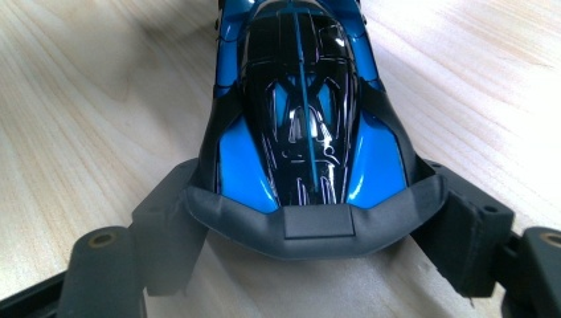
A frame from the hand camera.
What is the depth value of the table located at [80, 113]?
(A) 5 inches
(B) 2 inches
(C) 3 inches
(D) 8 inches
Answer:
A
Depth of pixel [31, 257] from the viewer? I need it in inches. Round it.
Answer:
4 inches.
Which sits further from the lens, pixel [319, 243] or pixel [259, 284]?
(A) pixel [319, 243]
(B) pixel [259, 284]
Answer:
B
